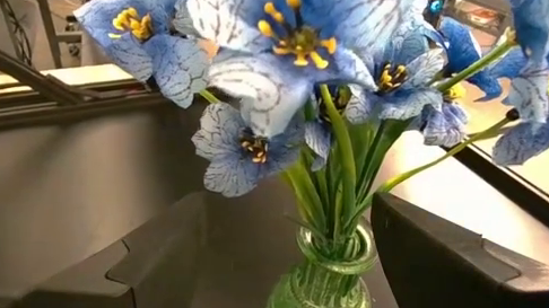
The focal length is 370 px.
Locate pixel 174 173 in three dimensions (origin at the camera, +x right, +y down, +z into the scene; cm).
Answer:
(-12.7, 2.4, 46.3)

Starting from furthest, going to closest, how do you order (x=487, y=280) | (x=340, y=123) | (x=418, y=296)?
(x=340, y=123)
(x=418, y=296)
(x=487, y=280)

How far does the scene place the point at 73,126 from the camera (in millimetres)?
532

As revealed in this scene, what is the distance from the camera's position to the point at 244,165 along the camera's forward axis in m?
0.118

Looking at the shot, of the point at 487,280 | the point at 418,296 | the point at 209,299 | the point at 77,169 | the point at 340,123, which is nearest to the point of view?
the point at 487,280

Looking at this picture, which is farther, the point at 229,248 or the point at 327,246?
the point at 229,248

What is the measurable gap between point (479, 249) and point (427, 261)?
1.1 centimetres

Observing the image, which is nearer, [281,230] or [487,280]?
[487,280]

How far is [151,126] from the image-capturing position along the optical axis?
54.9 centimetres

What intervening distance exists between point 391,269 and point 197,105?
0.557 meters

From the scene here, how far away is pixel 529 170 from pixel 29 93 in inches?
29.19

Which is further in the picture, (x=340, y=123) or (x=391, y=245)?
(x=340, y=123)

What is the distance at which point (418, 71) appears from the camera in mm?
127

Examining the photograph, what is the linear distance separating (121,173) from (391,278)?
1.382 ft

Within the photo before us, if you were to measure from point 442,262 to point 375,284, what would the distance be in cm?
30.5

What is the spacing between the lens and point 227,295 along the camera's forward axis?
0.329 meters

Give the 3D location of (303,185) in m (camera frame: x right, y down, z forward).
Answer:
(0.013, 0.014, 0.167)

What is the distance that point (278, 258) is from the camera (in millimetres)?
368

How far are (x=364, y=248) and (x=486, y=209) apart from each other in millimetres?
324

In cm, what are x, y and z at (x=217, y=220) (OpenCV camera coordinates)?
(-6.3, 7.3, 40.3)

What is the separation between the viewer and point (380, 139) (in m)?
0.160

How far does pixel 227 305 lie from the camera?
0.321 m

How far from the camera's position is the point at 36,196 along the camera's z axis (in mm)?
409
